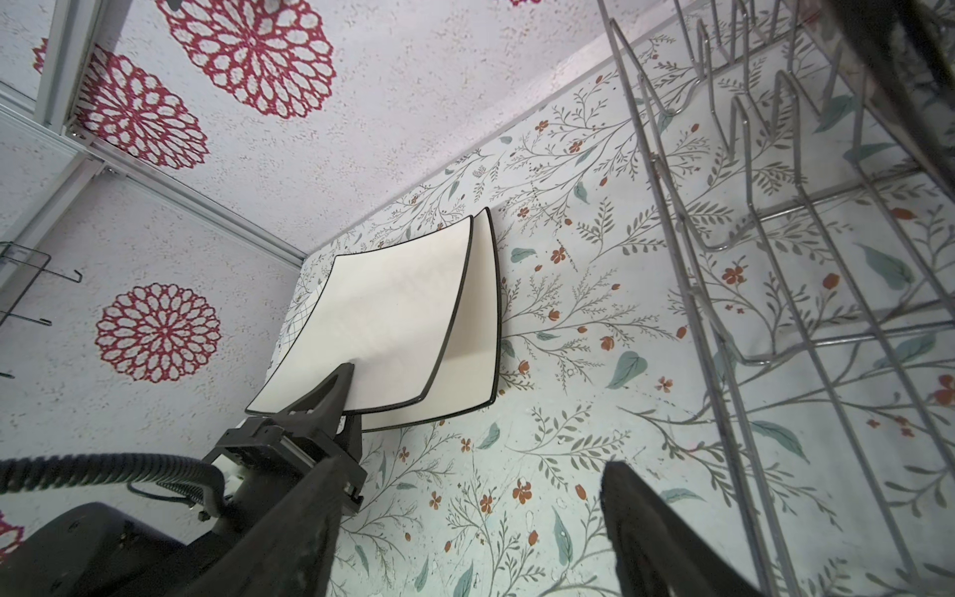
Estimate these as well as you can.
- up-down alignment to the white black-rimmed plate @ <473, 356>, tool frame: down: 5.0 in
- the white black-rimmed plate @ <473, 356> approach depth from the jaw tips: 8.8 in
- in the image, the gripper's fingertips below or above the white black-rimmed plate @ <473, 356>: below
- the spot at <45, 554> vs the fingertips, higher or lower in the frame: lower
